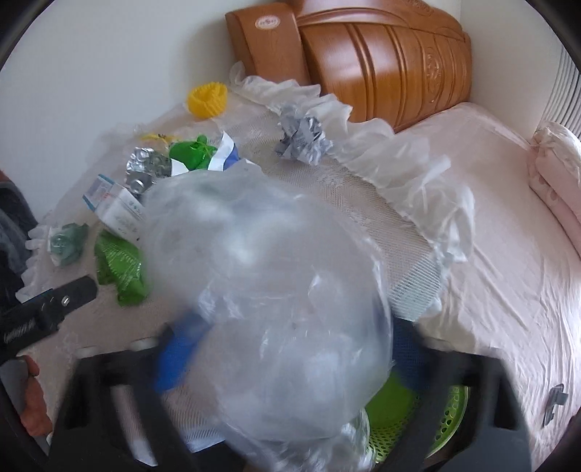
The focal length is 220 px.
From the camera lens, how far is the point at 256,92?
348 mm

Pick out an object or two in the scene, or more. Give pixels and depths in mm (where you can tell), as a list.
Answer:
- pink bed [508, 254]
- clear plastic bag [269, 309]
- wooden headboard [381, 58]: 460 mm
- yellow ring-shaped cup [207, 98]
- crumpled paper ball [301, 138]: 208 mm
- green perforated basket [410, 414]

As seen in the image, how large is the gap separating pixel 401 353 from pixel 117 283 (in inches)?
8.96

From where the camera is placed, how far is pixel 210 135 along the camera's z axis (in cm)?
29.8

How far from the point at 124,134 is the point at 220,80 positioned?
27.6cm

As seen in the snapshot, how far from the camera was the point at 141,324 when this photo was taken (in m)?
0.164

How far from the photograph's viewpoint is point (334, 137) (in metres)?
0.243

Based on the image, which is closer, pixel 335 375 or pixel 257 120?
pixel 335 375

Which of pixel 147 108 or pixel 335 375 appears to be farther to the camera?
pixel 147 108

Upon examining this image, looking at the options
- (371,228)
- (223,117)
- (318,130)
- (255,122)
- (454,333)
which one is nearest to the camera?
(371,228)

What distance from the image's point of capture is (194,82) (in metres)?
0.413

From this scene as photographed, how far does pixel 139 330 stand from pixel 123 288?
1.66 inches

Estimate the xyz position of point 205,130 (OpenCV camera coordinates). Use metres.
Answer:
(-0.133, -0.172, 0.308)

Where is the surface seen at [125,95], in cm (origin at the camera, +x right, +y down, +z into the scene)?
(-38.1, -33.5, 33.2)

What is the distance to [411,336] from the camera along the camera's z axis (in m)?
0.077

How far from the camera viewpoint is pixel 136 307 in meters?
0.174

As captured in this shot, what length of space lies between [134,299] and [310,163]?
22.3 centimetres

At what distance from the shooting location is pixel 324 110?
0.882ft
